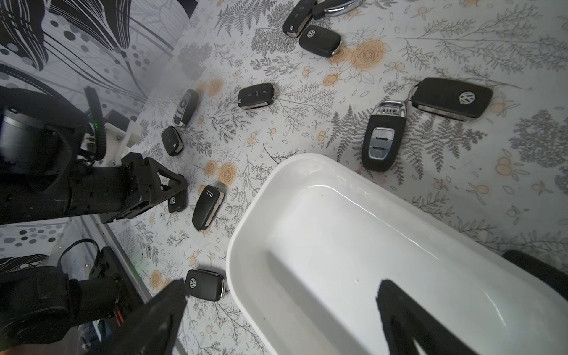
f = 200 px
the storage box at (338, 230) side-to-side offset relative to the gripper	0.07 m right
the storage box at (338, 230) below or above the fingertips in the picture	above
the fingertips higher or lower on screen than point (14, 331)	higher
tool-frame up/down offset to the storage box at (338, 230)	0.07 m down
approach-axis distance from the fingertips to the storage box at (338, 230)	0.12 m
